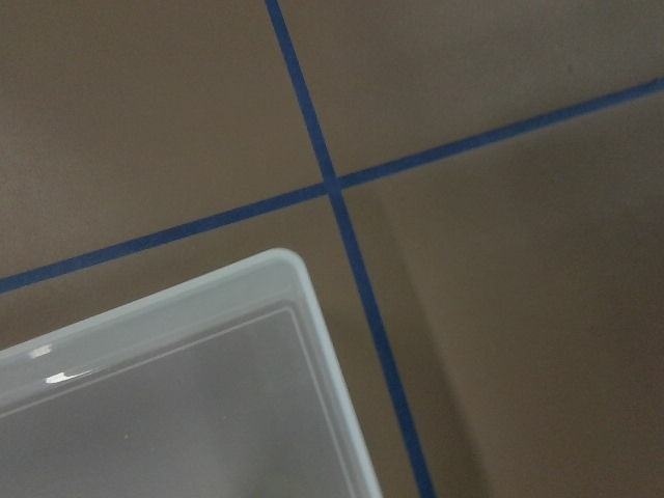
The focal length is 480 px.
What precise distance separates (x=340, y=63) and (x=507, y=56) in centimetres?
12.5

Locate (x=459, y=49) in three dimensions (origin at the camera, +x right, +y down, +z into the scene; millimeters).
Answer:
(95, -152, 361)

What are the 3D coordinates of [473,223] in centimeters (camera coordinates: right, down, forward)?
(9.8, -2.0, 33.6)

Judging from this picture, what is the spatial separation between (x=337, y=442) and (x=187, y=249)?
0.161m

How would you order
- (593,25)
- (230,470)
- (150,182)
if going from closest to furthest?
1. (230,470)
2. (150,182)
3. (593,25)

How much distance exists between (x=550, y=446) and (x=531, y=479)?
0.079 ft

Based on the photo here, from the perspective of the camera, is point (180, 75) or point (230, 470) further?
point (180, 75)

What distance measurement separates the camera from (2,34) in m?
0.360

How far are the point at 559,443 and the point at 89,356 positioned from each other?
1.011 feet

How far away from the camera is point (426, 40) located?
0.362m

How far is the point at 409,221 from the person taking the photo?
336 millimetres

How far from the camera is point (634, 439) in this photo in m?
0.309

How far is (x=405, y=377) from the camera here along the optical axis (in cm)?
31.5

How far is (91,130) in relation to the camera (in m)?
0.346

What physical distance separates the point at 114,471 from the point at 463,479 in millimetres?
219

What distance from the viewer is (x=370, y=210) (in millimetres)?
337

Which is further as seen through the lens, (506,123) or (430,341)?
(506,123)

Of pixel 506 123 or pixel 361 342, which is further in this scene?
pixel 506 123

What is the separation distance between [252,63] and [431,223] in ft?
0.578

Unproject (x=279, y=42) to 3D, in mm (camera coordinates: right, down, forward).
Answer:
(-40, -157, 361)

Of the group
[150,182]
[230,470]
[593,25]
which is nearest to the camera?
[230,470]

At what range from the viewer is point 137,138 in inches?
13.60

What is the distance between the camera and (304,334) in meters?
0.318
